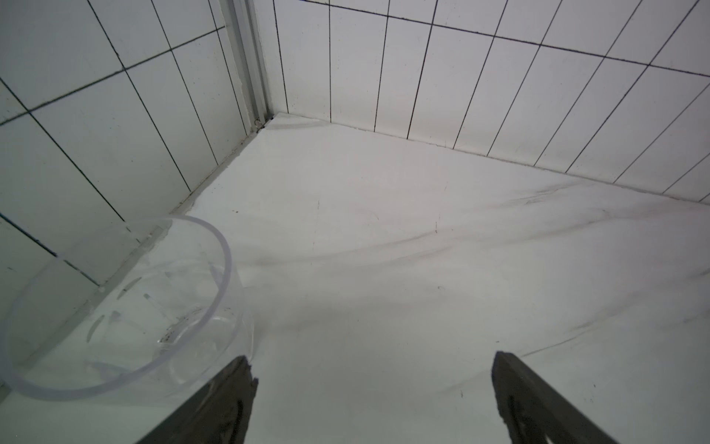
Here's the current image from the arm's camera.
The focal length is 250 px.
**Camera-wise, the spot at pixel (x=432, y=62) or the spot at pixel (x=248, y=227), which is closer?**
Should be the spot at pixel (x=248, y=227).

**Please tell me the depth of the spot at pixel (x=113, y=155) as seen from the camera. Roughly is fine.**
23 cm or so.

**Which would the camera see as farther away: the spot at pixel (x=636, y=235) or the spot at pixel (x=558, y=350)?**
the spot at pixel (x=636, y=235)

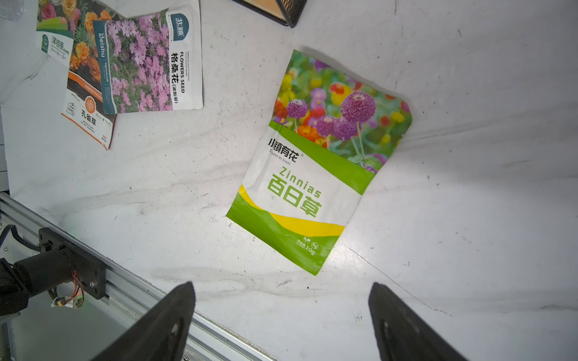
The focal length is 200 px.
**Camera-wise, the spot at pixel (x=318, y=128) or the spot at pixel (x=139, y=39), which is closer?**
Should be the spot at pixel (x=318, y=128).

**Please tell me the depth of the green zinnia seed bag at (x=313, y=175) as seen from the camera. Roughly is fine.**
20 cm or so.

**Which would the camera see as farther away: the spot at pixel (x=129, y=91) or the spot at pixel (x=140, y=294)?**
the spot at pixel (x=140, y=294)

